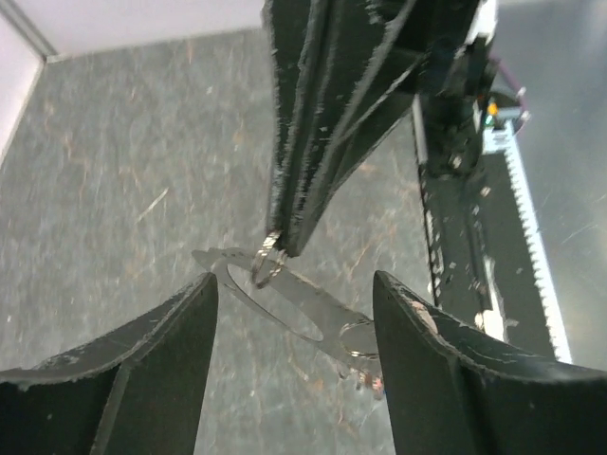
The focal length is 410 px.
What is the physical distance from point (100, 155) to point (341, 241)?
437 mm

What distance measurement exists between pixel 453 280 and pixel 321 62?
42.8cm

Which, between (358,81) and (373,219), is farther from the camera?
(373,219)

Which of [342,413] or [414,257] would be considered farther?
[414,257]

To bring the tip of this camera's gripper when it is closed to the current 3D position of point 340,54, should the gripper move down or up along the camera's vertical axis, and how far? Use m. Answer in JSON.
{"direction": "up", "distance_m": 0.064}

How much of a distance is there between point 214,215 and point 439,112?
0.34 meters

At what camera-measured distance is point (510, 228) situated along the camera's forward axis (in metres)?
0.50

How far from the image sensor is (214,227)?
57.7 cm

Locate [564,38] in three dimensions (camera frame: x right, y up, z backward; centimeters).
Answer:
(39.6, 28.7, -62.2)

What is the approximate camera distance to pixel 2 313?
573mm

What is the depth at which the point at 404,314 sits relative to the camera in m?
0.10

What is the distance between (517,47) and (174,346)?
0.71 metres

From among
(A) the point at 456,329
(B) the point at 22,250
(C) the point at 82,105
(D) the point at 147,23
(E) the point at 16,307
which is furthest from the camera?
(D) the point at 147,23

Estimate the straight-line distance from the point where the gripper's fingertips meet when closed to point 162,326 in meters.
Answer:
0.06

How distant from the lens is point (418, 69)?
144mm

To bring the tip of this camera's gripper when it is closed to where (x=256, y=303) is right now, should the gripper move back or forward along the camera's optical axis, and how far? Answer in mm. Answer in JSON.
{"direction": "forward", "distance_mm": 354}

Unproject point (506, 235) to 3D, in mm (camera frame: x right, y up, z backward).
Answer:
(247, -10, -498)

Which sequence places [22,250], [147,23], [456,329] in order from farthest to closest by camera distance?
[147,23] → [22,250] → [456,329]

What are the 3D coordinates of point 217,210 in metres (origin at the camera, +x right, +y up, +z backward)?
(-0.124, 0.024, -0.589)

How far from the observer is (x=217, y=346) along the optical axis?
0.50m

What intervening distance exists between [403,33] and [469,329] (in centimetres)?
9.5

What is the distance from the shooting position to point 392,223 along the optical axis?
0.53 meters

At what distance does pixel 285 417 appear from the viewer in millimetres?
451

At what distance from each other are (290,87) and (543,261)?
1.531ft

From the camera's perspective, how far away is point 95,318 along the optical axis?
0.54m

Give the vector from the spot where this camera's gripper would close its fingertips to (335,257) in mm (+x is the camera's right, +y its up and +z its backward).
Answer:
(44, -19, -377)

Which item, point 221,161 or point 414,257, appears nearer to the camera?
point 414,257
